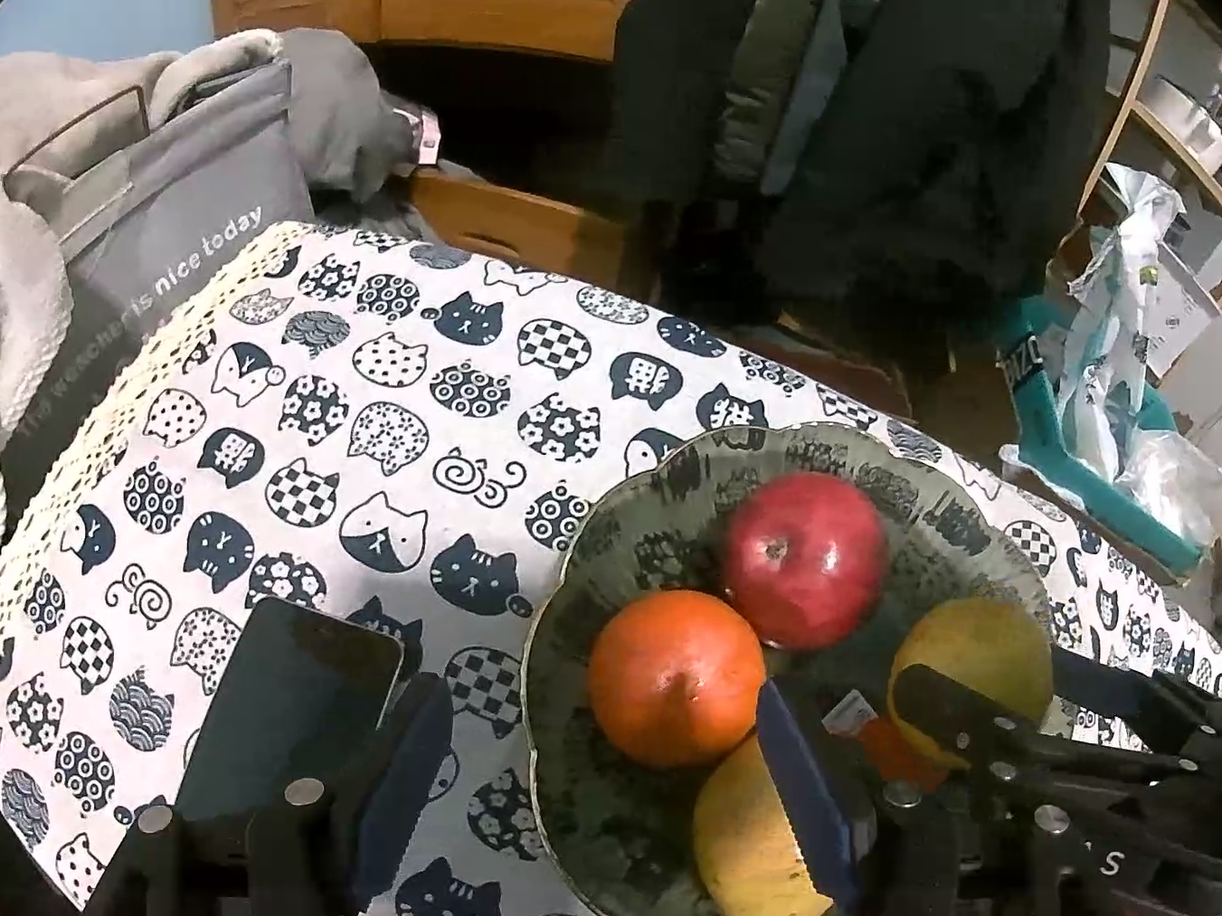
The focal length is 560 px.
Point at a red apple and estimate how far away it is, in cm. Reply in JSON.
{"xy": [802, 560], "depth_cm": 19.3}
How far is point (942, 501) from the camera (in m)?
0.28
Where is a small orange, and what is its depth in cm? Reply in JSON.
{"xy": [677, 666], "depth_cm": 18.0}
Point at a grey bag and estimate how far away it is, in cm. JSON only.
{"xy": [179, 213], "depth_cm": 23.6}
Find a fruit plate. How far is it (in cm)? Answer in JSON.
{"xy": [611, 817], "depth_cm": 20.3}
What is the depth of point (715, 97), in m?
0.37
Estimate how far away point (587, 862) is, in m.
0.18
